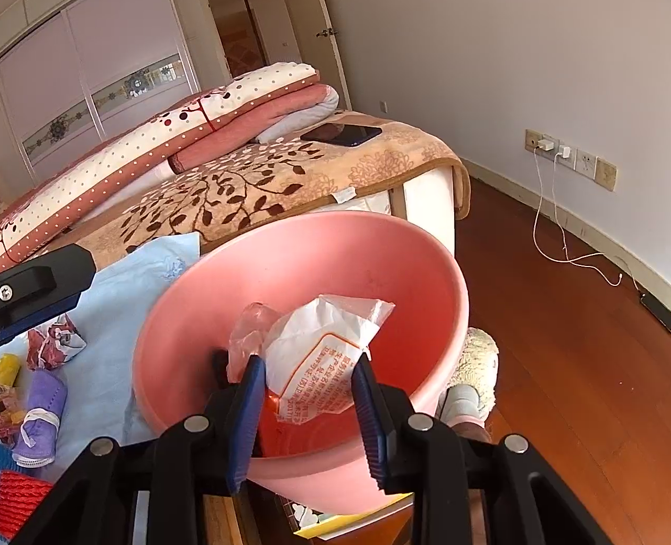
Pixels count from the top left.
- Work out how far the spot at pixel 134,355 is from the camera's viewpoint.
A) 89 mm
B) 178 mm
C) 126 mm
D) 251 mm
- B)
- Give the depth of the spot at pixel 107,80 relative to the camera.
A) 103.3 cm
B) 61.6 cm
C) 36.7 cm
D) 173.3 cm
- D)
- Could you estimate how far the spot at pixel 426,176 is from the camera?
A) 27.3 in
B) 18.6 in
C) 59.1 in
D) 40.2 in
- B)
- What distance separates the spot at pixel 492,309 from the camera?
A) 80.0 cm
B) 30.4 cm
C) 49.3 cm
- A)
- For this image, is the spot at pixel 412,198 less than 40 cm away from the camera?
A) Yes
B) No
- B)
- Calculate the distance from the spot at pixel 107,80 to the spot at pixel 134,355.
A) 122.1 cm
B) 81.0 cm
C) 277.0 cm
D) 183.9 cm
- C)
